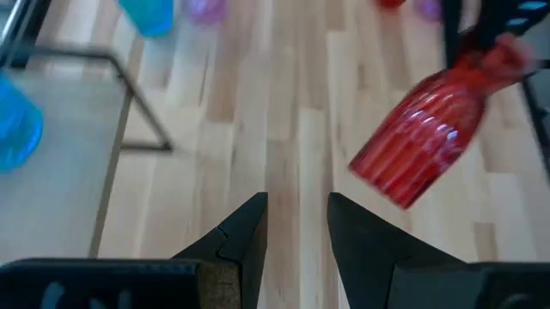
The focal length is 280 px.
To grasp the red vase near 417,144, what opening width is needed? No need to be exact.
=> A gripper closing on the red vase near 417,144 needs an opening of about 4 cm.
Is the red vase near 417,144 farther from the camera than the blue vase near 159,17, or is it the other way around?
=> Of the pair the red vase near 417,144 and the blue vase near 159,17, the one farther out is the blue vase.
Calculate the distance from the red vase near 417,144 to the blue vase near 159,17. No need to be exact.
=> From the red vase near 417,144 to the blue vase near 159,17 it is 37 cm.
